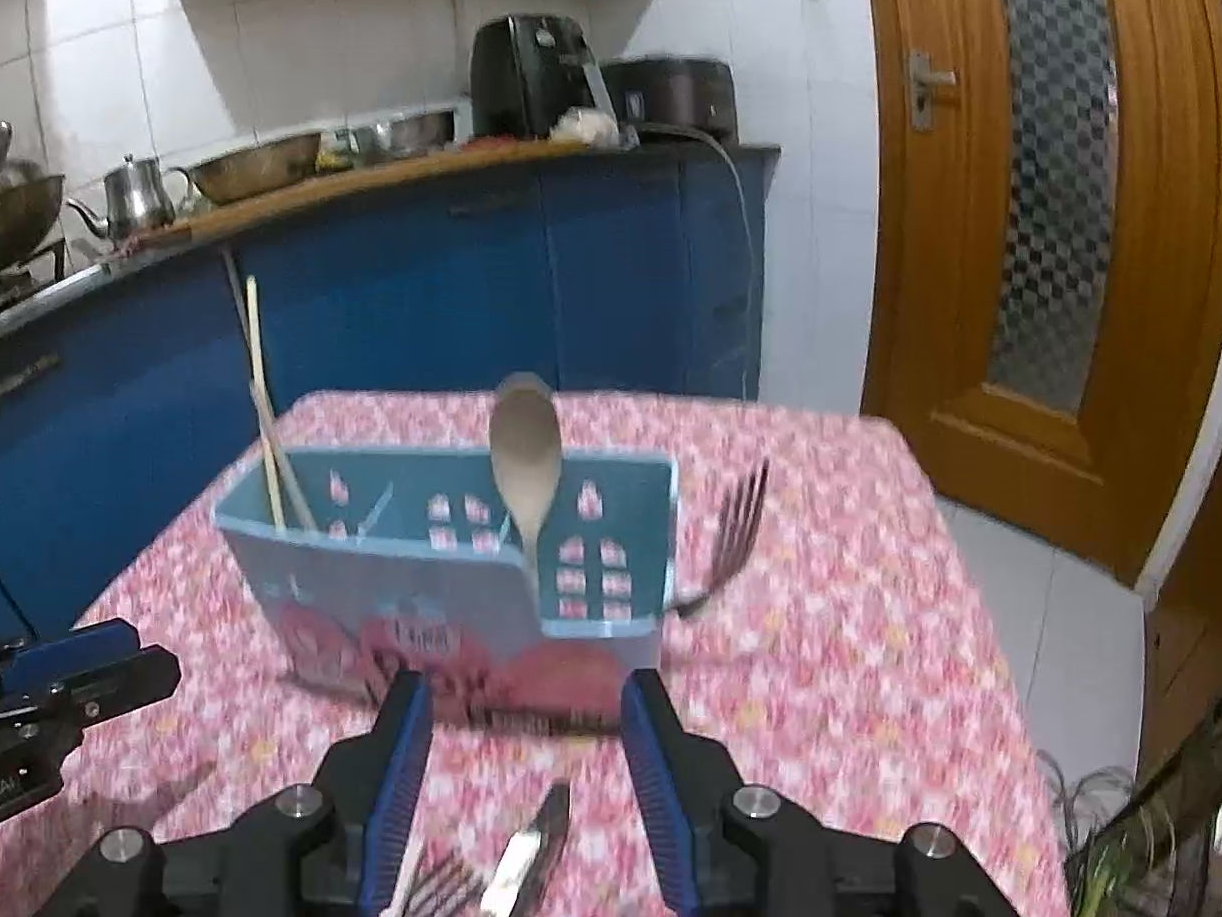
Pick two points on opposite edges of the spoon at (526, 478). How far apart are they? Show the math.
Physical span ~ 2.6 cm
Edges: (495, 481), (560, 475)
Span in the image = sqrt((560 - 495)**2 + (481 - 475)**2) = 65 px
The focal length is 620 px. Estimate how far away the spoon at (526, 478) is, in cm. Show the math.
Distance = focal length * physical span / span in the image = 620 * 2.6 / 65 = 24.8 cm
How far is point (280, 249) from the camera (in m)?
0.596
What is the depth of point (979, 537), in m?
1.178
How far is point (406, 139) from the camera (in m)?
0.912
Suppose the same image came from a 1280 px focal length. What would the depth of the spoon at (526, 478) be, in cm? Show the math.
Distance = focal length * physical span / span in the image = 1280 * 2.6 / 65 = 51.2 cm
